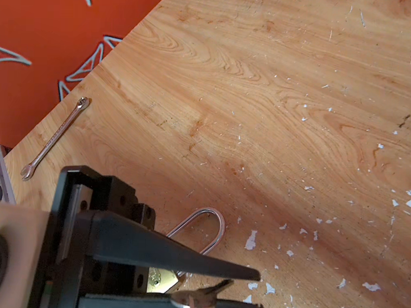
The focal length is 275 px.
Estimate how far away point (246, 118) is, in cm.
34.4
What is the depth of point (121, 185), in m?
0.174
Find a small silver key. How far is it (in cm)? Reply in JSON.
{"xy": [202, 297], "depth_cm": 12.0}
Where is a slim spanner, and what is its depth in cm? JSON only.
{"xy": [56, 136], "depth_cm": 49.8}
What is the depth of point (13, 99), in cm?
56.1
